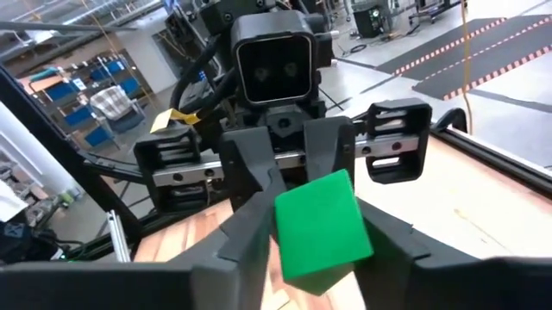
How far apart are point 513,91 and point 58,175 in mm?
4968

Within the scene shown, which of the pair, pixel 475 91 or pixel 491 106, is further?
pixel 475 91

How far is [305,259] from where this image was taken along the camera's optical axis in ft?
0.293

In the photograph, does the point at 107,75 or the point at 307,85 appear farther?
the point at 107,75

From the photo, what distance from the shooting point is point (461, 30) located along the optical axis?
354.9cm

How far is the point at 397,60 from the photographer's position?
11.695ft

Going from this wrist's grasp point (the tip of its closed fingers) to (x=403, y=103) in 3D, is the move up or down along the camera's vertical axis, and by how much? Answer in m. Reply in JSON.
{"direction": "up", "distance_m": 0.051}

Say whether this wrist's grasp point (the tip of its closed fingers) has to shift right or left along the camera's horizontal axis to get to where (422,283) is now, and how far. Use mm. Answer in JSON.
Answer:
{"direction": "right", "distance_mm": 17}

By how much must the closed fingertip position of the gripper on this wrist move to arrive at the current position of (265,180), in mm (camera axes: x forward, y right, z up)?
(37, -19, 6)

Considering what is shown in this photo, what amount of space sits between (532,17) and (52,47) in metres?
6.588

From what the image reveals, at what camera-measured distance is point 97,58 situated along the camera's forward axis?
15.417 feet

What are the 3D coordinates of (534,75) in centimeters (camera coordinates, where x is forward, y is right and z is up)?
(215.9, 195.5, 63.2)

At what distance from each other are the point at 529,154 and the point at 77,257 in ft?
6.904

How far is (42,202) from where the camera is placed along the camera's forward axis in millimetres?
3439

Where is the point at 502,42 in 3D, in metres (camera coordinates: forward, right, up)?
(2.806, 2.223, 1.151)

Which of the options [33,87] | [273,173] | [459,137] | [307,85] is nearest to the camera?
[273,173]

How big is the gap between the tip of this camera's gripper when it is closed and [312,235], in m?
0.019

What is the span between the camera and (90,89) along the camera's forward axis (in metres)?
4.666

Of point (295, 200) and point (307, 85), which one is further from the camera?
point (307, 85)

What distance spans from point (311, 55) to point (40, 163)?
4.589 metres

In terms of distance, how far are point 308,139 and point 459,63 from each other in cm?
333.8

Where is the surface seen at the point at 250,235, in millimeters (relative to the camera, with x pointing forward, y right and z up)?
(71, -8, -20)

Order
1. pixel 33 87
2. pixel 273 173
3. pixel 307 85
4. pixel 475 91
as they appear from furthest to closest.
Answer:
pixel 33 87 > pixel 475 91 > pixel 307 85 > pixel 273 173

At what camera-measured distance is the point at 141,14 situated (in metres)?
4.625

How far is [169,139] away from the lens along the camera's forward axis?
0.166m

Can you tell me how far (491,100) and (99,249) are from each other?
257.9 centimetres

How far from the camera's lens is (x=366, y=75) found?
11.706ft
